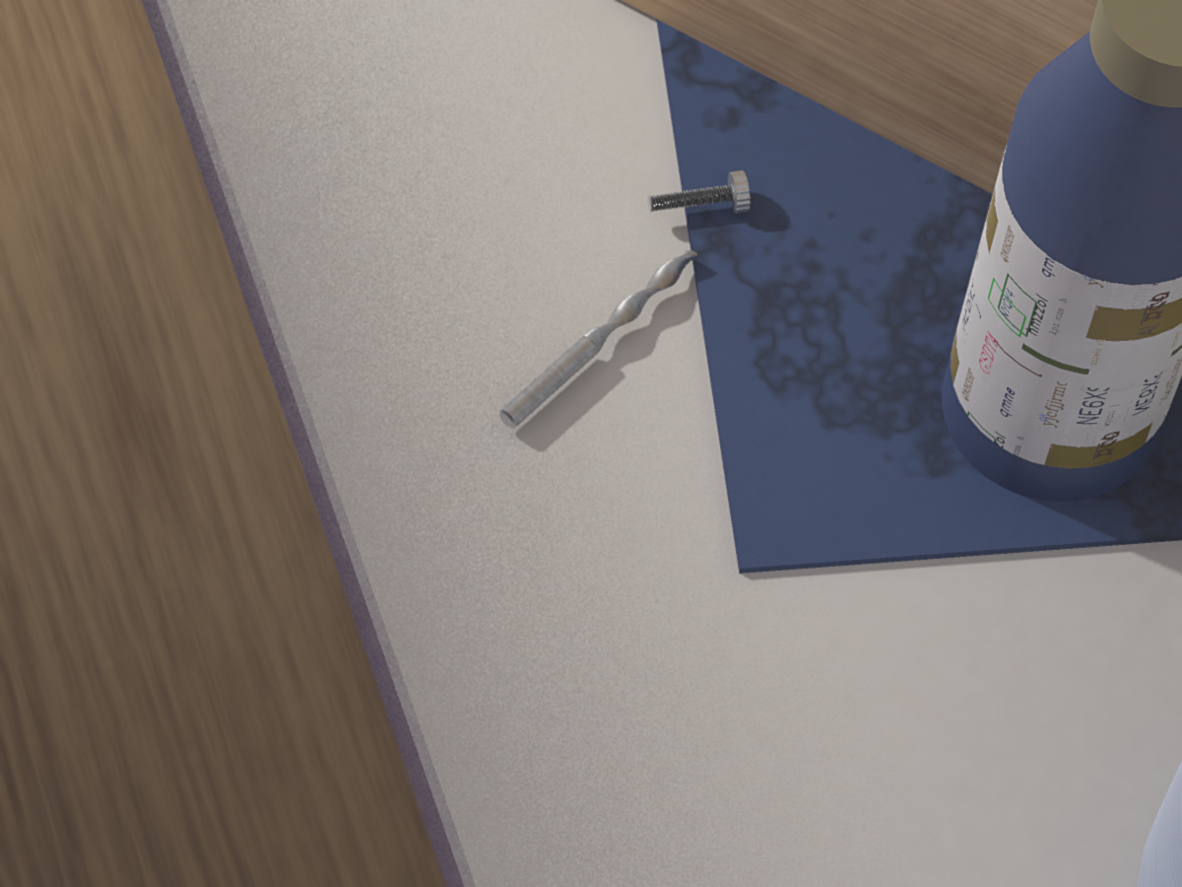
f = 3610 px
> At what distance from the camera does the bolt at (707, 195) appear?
Roughly 0.827 m
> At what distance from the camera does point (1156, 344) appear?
Roughly 0.745 m
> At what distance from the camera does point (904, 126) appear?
Roughly 0.837 m
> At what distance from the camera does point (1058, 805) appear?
Roughly 0.764 m
